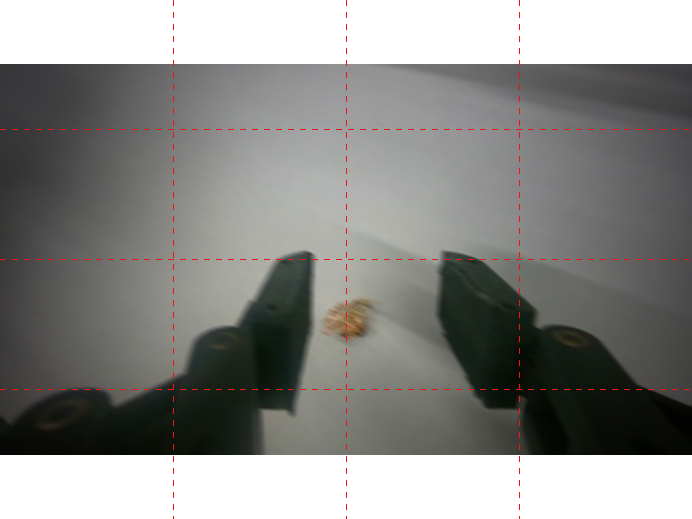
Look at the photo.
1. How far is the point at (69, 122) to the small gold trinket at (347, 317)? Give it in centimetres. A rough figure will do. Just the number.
22
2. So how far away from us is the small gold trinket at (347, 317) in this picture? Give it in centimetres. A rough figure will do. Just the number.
14
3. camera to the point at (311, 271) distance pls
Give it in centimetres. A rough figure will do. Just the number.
11
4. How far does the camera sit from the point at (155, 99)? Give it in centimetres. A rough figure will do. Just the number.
20
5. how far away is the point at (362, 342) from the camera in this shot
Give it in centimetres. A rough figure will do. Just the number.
14
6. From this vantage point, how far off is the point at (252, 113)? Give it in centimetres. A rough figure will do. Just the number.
17
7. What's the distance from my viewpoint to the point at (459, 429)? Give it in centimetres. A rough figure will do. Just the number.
12
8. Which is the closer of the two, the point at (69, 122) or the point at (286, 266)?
point at (286, 266)
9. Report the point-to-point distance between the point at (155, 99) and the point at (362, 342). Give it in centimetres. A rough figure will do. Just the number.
18
